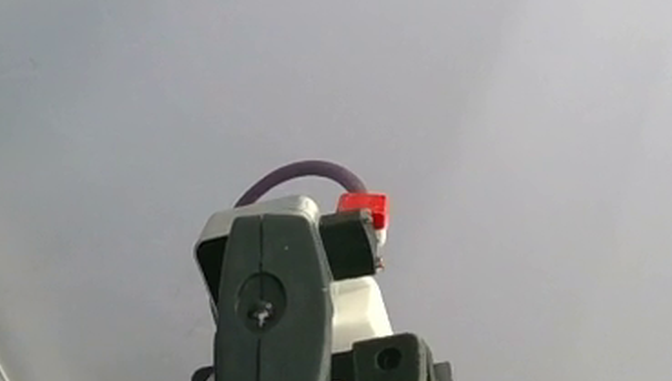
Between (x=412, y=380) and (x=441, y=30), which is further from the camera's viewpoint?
(x=441, y=30)

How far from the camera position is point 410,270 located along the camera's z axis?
0.765 meters

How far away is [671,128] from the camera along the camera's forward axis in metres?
0.725

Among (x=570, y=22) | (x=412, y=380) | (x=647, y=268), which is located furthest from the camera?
(x=647, y=268)

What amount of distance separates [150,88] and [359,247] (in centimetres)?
51.6

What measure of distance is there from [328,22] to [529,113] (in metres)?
0.195

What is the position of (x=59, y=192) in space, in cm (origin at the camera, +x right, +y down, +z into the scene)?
(-27.0, 0.2, 76.0)

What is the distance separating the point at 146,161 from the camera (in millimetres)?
751

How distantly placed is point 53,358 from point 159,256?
0.166 metres

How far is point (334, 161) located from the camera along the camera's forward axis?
74.4cm

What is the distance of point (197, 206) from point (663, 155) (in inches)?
16.94

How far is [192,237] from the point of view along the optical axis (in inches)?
30.07

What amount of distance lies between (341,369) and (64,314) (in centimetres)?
61.5

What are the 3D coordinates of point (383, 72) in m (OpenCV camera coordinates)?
(0.041, -0.103, 0.725)

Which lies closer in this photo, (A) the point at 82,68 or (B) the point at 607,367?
(A) the point at 82,68

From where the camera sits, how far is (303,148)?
0.743m

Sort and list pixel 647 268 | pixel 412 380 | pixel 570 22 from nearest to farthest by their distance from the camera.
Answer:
pixel 412 380
pixel 570 22
pixel 647 268

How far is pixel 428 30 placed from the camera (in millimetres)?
715

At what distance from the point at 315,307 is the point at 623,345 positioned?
0.757m

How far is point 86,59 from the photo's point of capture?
0.733 m

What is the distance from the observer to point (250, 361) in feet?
0.299

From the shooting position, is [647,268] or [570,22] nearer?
[570,22]

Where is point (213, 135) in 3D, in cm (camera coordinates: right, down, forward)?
(-11.4, -5.0, 74.3)
